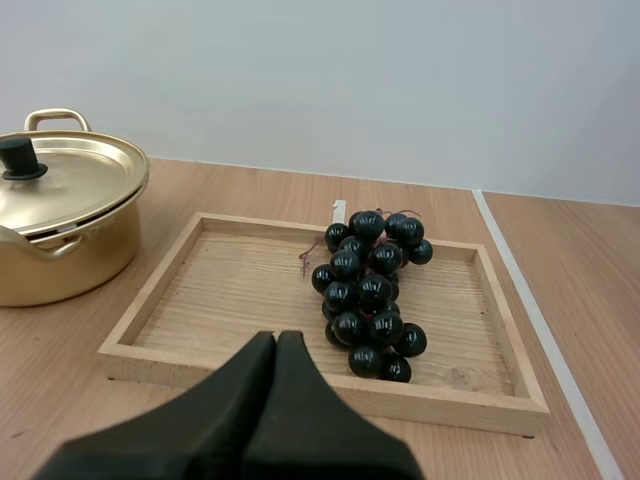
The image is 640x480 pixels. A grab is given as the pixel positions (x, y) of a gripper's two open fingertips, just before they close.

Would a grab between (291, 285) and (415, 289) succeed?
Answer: Yes

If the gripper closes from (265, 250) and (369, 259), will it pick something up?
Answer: No

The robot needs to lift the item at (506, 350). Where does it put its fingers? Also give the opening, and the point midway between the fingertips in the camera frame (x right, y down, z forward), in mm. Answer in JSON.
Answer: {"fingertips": [[323, 255], [418, 283]], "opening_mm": 70, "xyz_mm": [32, 18, 276]}

